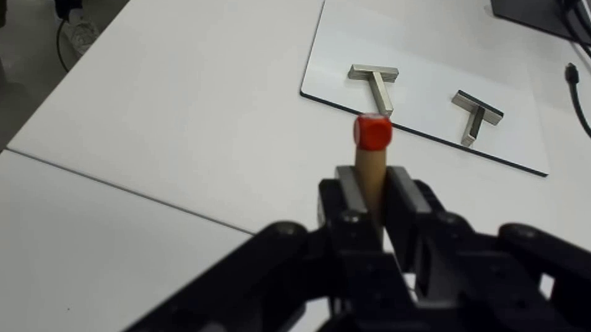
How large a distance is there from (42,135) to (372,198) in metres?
0.330

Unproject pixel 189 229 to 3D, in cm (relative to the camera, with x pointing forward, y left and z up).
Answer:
(37.0, 8.6, -5.2)

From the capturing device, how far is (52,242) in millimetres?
343

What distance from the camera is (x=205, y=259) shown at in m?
0.363

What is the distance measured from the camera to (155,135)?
40.9 cm

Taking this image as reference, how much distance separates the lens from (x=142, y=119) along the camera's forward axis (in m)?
0.415

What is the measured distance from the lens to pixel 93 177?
37.2cm

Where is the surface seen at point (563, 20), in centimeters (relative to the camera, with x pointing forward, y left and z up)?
(71.7, -42.4, 23.1)

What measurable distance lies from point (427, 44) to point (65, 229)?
471mm

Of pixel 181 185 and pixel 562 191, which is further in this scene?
pixel 562 191

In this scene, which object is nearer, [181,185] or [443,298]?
[443,298]

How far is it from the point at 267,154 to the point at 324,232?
0.302m

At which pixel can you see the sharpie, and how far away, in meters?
(372, 134), 0.159 meters

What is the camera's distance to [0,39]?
1.318 metres

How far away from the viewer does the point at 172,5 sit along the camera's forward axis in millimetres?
514

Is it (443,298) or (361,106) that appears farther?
(361,106)

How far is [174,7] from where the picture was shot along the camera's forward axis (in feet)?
1.678

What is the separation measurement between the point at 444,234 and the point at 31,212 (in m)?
0.333
